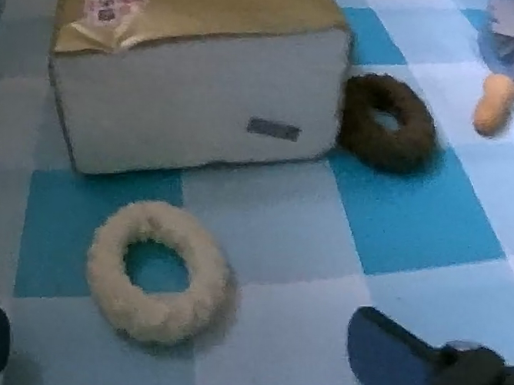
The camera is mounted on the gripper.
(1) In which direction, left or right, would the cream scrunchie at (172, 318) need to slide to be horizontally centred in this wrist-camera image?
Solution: right
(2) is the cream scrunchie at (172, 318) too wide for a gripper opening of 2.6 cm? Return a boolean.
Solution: true
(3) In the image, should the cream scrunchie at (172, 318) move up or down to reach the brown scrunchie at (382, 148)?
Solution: up
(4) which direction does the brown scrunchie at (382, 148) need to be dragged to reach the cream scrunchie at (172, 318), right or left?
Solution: left
